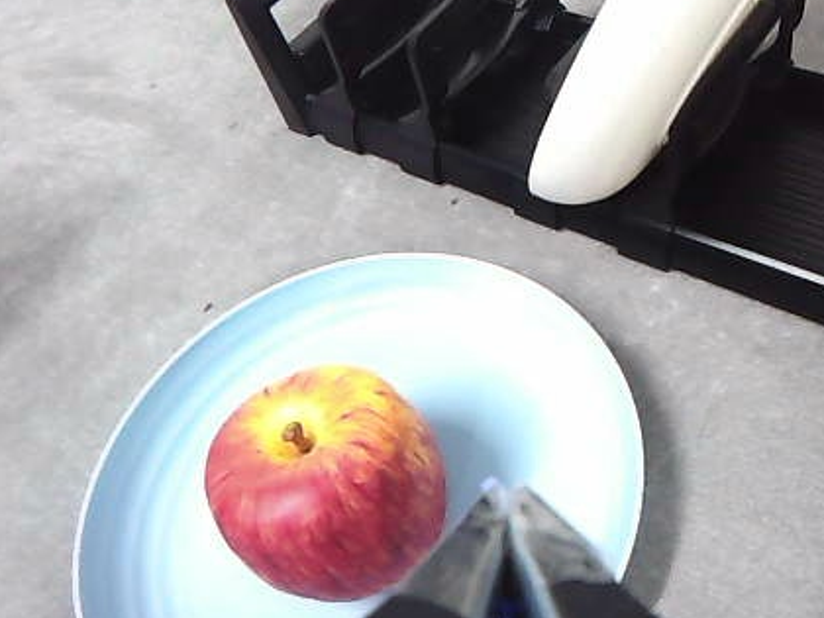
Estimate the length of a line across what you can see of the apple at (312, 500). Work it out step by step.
Real size ≈ 6.6 cm
Opposite edges: (248, 565), (410, 403)
Size in pixels = √((410 - 248)² + (565 - 403)²) = 229 px
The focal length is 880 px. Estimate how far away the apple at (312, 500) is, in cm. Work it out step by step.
Depth = focal length × real size / size in pixels = 880 × 6.6 / 229 = 25.4 cm
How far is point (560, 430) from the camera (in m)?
0.321
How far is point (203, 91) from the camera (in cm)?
48.8
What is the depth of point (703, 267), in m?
0.350
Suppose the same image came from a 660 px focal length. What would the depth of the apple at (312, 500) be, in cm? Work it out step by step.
Depth = focal length × real size / size in pixels = 660 × 6.6 / 229 = 19.0 cm
